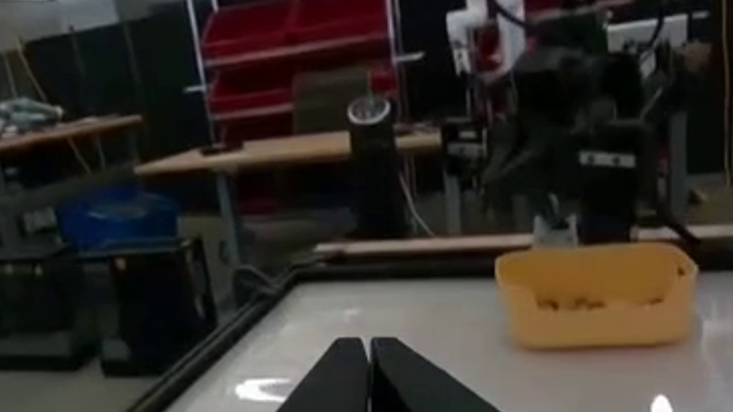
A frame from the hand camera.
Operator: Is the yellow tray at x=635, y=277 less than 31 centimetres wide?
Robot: yes
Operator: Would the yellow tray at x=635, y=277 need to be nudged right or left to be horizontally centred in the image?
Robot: left
